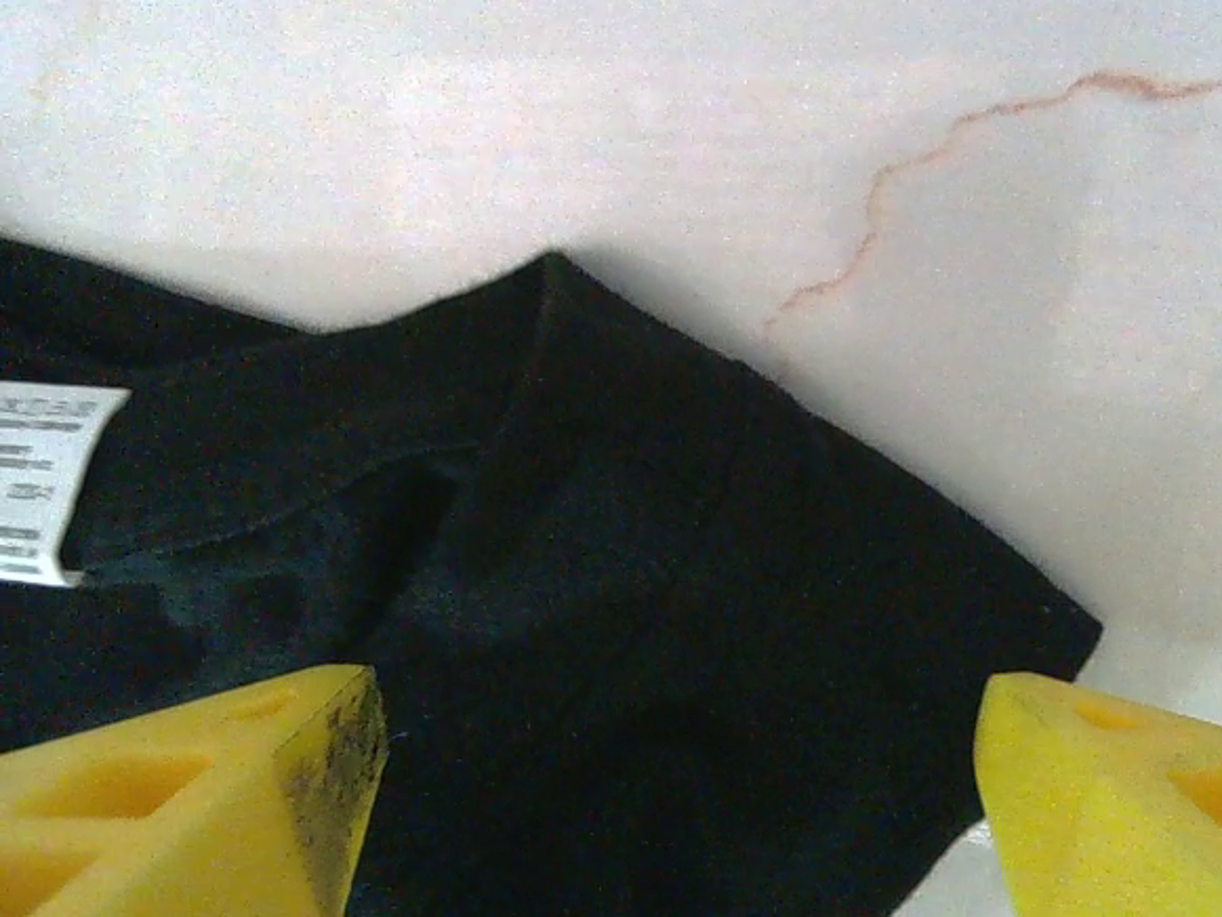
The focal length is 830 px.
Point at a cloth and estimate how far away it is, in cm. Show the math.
Pixel: (680, 638)
Endpoints: (87, 577), (1072, 599)
Size in pixels = √((1072 - 87)² + (599 - 577)²) = 985 px
Real size ≈ 12.7 cm
Distance from the camera = focal length · real size / size in pixels = 830 · 12.7 / 985 = 10.7 cm
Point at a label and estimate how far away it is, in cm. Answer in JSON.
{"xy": [53, 423], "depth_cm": 11.3}
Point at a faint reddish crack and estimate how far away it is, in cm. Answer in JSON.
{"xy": [1128, 85], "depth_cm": 9.0}
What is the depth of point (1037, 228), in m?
0.095
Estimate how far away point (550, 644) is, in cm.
9.8
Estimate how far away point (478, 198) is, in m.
0.115
